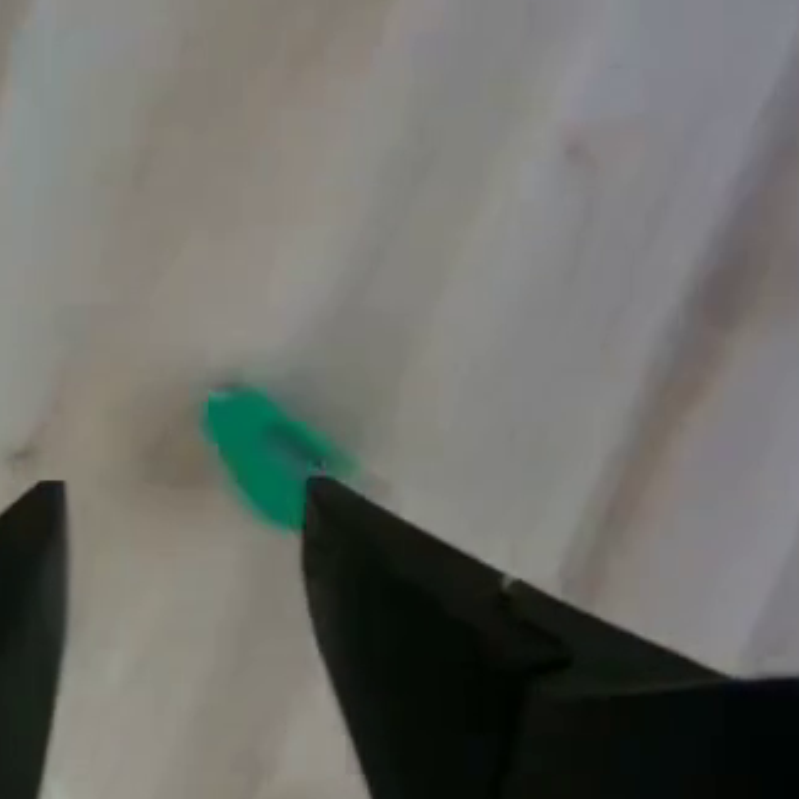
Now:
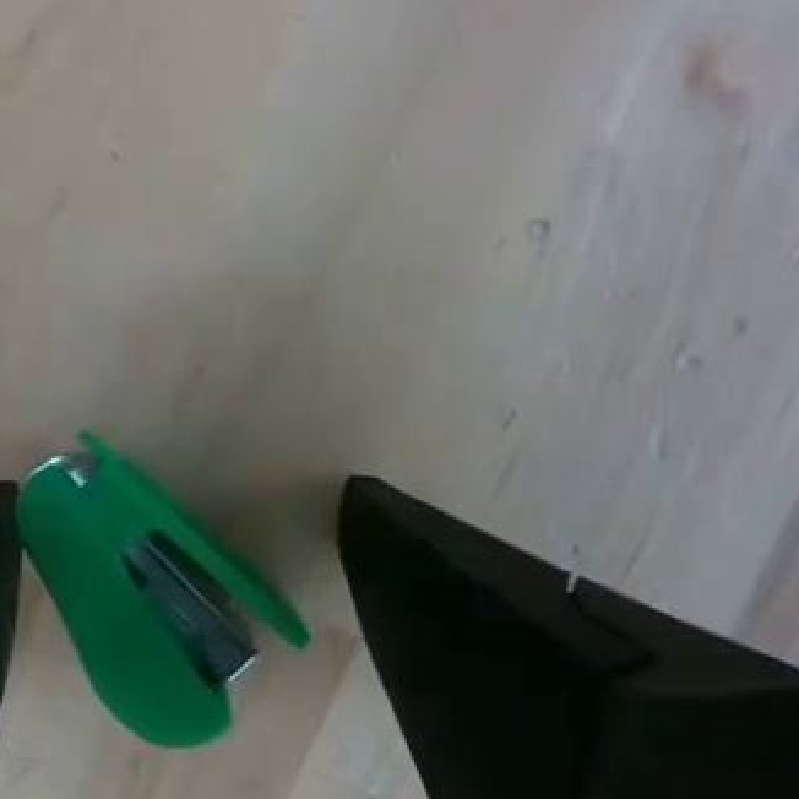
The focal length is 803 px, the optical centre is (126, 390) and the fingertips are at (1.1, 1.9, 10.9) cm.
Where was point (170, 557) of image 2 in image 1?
[288, 430]
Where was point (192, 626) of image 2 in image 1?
[296, 469]
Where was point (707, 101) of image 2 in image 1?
[579, 164]
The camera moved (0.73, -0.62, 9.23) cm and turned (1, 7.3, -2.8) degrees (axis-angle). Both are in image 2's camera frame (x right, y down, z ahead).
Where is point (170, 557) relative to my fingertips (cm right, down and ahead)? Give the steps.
In image 1: (288, 430)
Lens distortion: small
Without the rotation = (288, 430) rotated by (-1, -7.3, 2.8) degrees = (181, 449)
Disparity in y = 449 − 557 = -108 px
Pixels from centre = 449 − 390 = 59 px
Depth = (focal length × move down − pixels from centre × move ahead) / disparity = (803 × (-0.62) − 59 × 9.23) / (-108) = (-497.86 − 544.57) / (-108) = -1042.43 / (-108) = 9.7 cm
Right of the camera = (x − centre x) × depth / focal length = (170 − 126) × 9.7 / 803 = 0.5 cm
Down from the camera = (y − centre y) × depth / focal length = (557 − 390) × 9.7 / 803 = 2.0 cm
Offset = (right, down, depth) − fingertips = (0.5, 2.0, 9.7) − (1.1, 1.9, 10.9) = (-0.6, 0.1, -1.2) cm
Would the fingertips close on that exact spot? yes
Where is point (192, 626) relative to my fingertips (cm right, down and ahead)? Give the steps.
In image 1: (296, 469)
Lens distortion: small
Without the rotation = (296, 469) rotated by (-1, -7.3, 2.8) degrees = (187, 487)
Disparity in y = 487 − 626 = -139 px
Pixels from centre = 487 − 390 = 97 px
Depth = (focal length × move down − pixels from centre × move ahead) / disparity = (803 × (-0.62) − 97 × 9.23) / (-139) = (-497.86 − 895.31) / (-139) = -1393.17 / (-139) = 10.0 cm
Right of the camera = (x − centre x) × depth / focal length = (192 − 126) × 10.0 / 803 = 0.8 cm
Down from the camera = (y − centre y) × depth / focal length = (626 − 390) × 10.0 / 803 = 2.9 cm
Offset = (right, down, depth) − fingertips = (0.8, 2.9, 10.0) − (1.1, 1.9, 10.9) = (-0.3, 1.0, -0.9) cm
Would the fingertips close on that exact spot? yes
